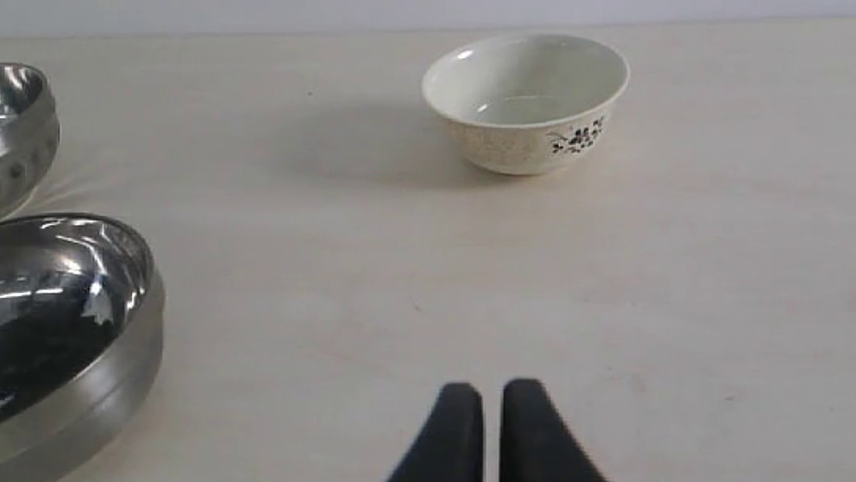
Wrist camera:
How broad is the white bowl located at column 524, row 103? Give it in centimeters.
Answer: Roughly 11.4 centimeters
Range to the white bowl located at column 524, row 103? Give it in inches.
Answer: Roughly 20.6 inches
